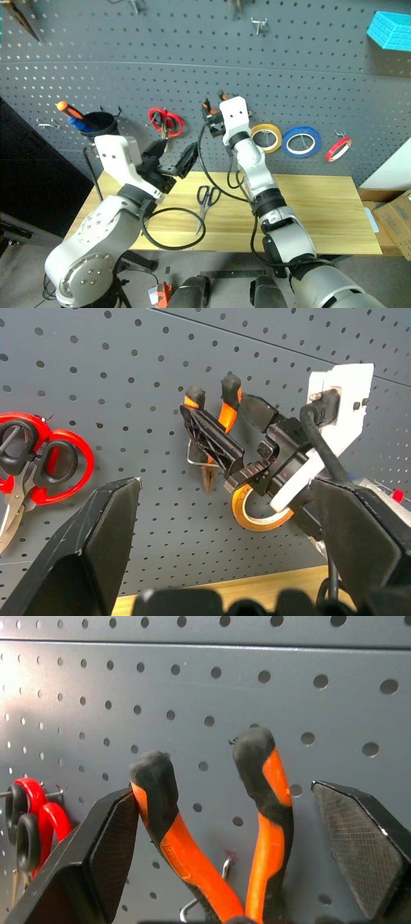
The camera sees the pliers near 267,848 at a depth of 9 centimetres.
The camera sees pixel 229,843 at a depth of 13 centimetres.
Between pixel 209,734 and pixel 295,666, the greater distance from the camera belongs to pixel 209,734.
Going straight from pixel 229,843 to the pliers near 267,848 covers 4 centimetres.
Along the camera's viewing axis, pixel 261,869 is 9 centimetres out.
The distance from the camera to pixel 63,700 is 19 centimetres.
Pixel 47,787 is farther from the camera than pixel 333,804 by 13 centimetres.
